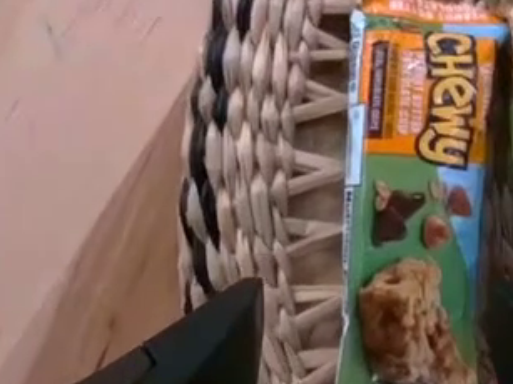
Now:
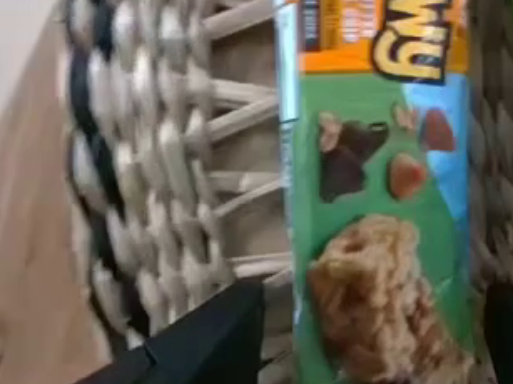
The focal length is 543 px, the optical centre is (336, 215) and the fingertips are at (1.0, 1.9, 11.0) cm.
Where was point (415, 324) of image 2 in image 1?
[434, 341]
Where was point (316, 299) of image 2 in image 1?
[361, 317]
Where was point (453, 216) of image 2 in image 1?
[467, 265]
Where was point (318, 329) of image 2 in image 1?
[361, 340]
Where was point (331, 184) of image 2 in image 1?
[380, 233]
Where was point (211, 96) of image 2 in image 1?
[292, 161]
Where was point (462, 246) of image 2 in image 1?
[470, 289]
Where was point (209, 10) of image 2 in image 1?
[298, 101]
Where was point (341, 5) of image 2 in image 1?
[398, 108]
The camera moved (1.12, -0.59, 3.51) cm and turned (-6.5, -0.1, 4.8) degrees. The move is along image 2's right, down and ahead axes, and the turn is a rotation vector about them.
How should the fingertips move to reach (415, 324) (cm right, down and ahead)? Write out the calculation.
In image 1: (434, 341)
Lens distortion: small
With the camera's turn undone = (434, 341) rotated by (6.5, 0.1, -4.8) degrees = (441, 269)
Shift in y = 269 - 324 = -55 px
Pixels from centre = 269 - 215 = 54 px
Depth = (focal length * move down - pixels from centre * move ahead) / shift = (543 * (-0.59) - 54 * 3.51) / (-55) = (-320.37 - 189.54) / (-55) = -509.91 / (-55) = 9.3 cm
Right of the camera = (x - centre x) * depth / focal length = (415 - 336) * 9.3 / 543 = 1.4 cm
Down from the camera = (y - centre y) * depth / focal length = (324 - 215) * 9.3 / 543 = 1.9 cm
From the fingertips = (right, down, depth) - fingertips = (1.4, 1.9, 9.3) - (1.0, 1.9, 11.0) = (0.4, 0.0, -1.7) cm
Between the fingers? yes
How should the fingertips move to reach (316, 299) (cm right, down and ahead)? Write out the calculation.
In image 1: (361, 317)
Lens distortion: small
With the camera's turn undone = (361, 317) rotated by (6.5, 0.1, -4.8) degrees = (367, 252)
Shift in x = 367 - 316 = 51 px
Pixels from centre = 367 - 336 = 31 px
Depth = (focal length * move right - pixels from centre * move ahead) / shift = (543 * 1.12 - 31 * 3.51) / 51 = (608.16 - 108.81) / 51 = 499.35 / 51 = 9.8 cm
Right of the camera = (x - centre x) * depth / focal length = (316 - 336) * 9.8 / 543 = -0.4 cm
Down from the camera = (y - centre y) * depth / focal length = (299 - 215) * 9.8 / 543 = 1.5 cm
From the fingertips = (right, down, depth) - fingertips = (-0.4, 1.5, 9.8) - (1.0, 1.9, 11.0) = (-1.4, -0.4, -1.2) cm
Between the fingers? yes
